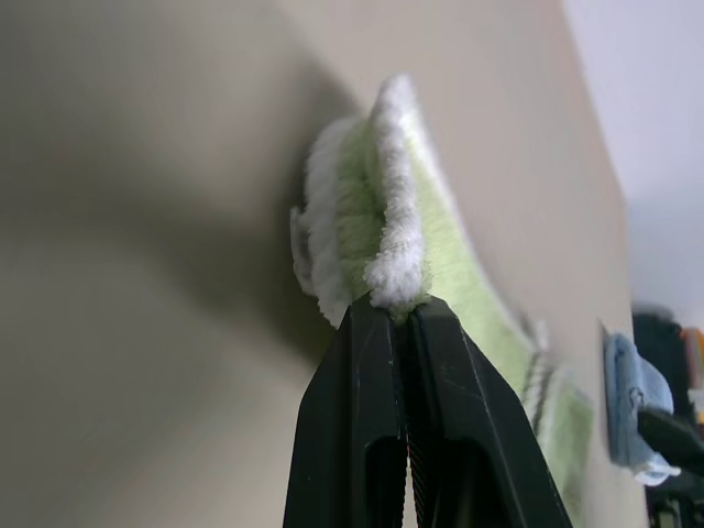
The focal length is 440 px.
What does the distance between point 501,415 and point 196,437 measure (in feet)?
0.216

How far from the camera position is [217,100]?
11.2cm

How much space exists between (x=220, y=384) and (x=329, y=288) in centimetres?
3.5

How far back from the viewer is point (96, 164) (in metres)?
0.088

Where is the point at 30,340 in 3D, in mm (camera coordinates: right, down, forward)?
(-57, 13, 76)

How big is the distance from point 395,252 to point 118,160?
0.202ft

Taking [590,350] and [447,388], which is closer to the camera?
[447,388]

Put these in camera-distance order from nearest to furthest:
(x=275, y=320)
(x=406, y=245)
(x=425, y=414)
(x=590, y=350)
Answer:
(x=425, y=414) < (x=406, y=245) < (x=275, y=320) < (x=590, y=350)

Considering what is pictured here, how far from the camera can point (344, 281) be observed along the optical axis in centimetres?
10.9

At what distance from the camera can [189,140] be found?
104mm

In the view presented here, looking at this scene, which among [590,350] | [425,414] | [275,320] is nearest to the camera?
[425,414]

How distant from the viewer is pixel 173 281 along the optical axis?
0.316 ft

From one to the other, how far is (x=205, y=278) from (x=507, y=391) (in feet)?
0.231

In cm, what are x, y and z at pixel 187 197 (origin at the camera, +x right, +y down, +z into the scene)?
(-3.9, -1.7, 10.2)

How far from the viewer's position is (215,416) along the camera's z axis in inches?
3.87

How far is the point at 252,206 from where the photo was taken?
11.5cm

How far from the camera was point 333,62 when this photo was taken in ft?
0.516

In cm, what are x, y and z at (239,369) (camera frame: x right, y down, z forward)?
(-2.7, 2.5, 10.5)

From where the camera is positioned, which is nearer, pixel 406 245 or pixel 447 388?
pixel 447 388

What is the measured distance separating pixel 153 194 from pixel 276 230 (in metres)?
0.034

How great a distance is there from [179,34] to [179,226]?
4.9cm

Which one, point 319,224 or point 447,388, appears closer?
point 447,388

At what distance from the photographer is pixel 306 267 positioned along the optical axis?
12.0 cm
